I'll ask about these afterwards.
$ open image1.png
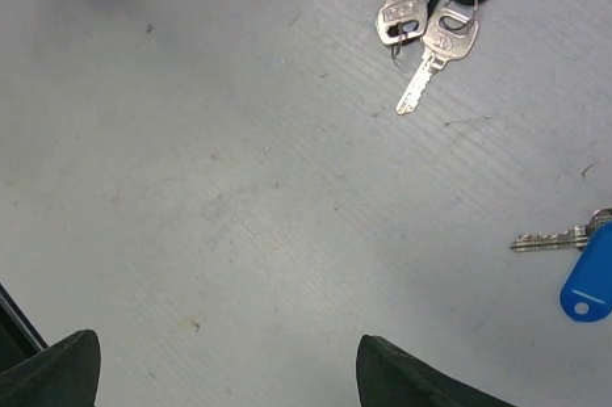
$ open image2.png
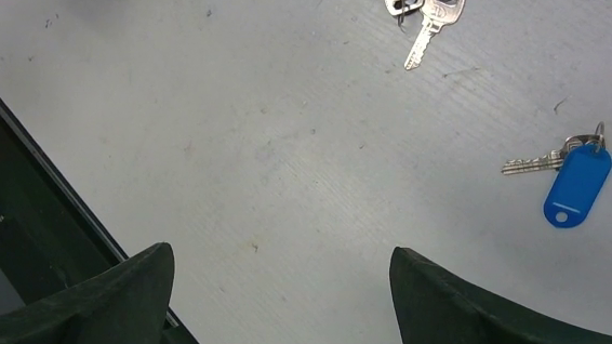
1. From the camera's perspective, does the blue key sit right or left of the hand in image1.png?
Right
